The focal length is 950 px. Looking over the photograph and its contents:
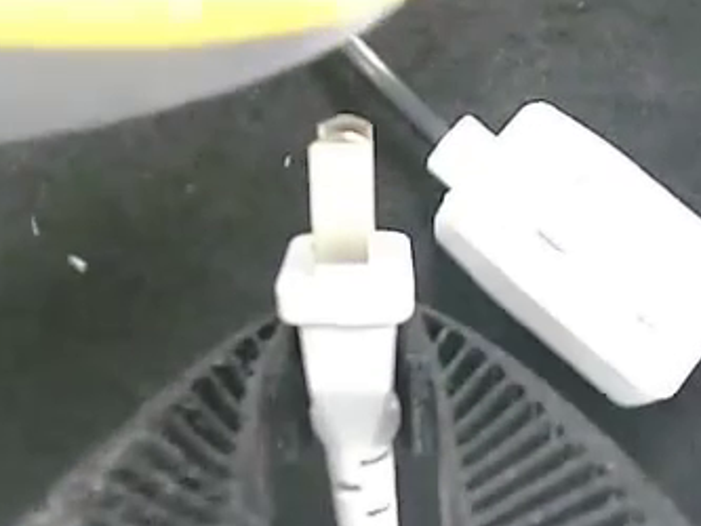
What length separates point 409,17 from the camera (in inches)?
7.23

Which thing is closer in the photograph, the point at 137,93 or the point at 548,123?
the point at 137,93

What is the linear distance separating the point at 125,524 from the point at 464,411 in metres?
0.037

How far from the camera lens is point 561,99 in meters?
0.182

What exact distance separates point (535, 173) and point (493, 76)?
32mm

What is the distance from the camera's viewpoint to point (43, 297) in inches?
6.61

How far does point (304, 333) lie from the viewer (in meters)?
0.115

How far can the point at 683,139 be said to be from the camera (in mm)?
181

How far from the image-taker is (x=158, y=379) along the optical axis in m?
0.166

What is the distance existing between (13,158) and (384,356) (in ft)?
0.295

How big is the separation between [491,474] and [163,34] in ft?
0.176

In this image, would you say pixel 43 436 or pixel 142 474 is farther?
pixel 43 436

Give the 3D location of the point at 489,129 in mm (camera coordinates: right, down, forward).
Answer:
(26, -25, 179)

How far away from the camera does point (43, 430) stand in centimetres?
16.3

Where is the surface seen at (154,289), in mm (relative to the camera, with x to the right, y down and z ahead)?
(-34, 4, 169)

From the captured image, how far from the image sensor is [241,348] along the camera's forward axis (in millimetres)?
117

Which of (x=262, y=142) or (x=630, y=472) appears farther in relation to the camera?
(x=262, y=142)

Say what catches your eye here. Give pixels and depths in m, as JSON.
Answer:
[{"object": "gripped plug", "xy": [342, 276], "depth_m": 0.115}, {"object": "socket block", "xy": [598, 247], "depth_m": 0.154}]
